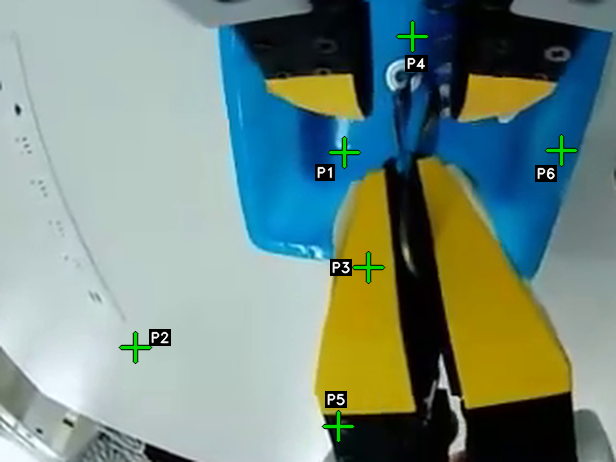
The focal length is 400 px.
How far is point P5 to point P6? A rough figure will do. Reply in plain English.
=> It comes to 11 centimetres.
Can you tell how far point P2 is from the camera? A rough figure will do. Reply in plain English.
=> Looks like 41 centimetres.
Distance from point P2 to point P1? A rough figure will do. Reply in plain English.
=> Looks like 35 centimetres.
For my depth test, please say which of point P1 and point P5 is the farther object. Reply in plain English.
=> I think point P1.
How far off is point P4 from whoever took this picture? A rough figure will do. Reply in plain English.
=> Depth: 15 centimetres.
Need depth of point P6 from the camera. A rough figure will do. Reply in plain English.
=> Point P6 sits about 12 centimetres away.
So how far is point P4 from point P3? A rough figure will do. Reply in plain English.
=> I get 12 centimetres.
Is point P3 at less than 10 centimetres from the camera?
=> yes
